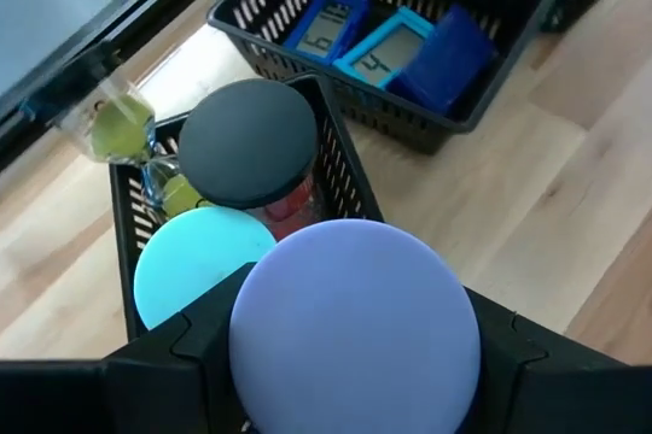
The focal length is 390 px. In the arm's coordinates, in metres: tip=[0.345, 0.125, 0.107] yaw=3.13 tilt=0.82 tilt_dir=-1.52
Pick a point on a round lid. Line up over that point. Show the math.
Round lid: at (355, 336)
Going straight down, the gripper lands at: (333, 288)
Offset right in the image ≈ 0.002 m
Offset up in the image ≈ -0.021 m
Image right, in the arm's axes = (cos(yaw), sin(yaw)) = (cos(3.13), sin(3.13)) = (-1.000, 0.012)
Image up, in the arm's axes = (-sin(yaw), cos(yaw)) = (-0.012, -1.000)
Move = offset right × image right + offset up × image up = 0.002 × (-1.000, 0.012) + (-0.021) × (-0.012, -1.000) = (-0.002, 0.021) m
Goal = tip + move = (0.345, 0.125) + (-0.002, 0.021) = (0.343, 0.146) m
Length of the move = √((-0.002)² + 0.021²) = 0.021 m
Lined up to begin with (within 0.02 m)? 0.021 ≥ 0.02, so no
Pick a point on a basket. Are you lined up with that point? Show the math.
Basket: at (338, 172)
Going straight down, the gripper lands at: (333, 288)
Offset right in the image ≈ 0.005 m
Offset up in the image ≈ 0.070 m
Image right, in the arm's axes = (cos(yaw), sin(yaw)) = (cos(3.13), sin(3.13)) = (-1.000, 0.012)
Image up, in the arm's axes = (-sin(yaw), cos(yaw)) = (-0.012, -1.000)
Move = offset right × image right + offset up × image up = 0.005 × (-1.000, 0.012) + 0.070 × (-0.012, -1.000) = (-0.006, -0.070) m
Goal = tip + move = (0.345, 0.125) + (-0.006, -0.070) = (0.339, 0.055) m
Length of the move = √((-0.006)² + (-0.070)²) = 0.070 m
Lined up (within 0.02 m)? 0.070 ≥ 0.02, so no
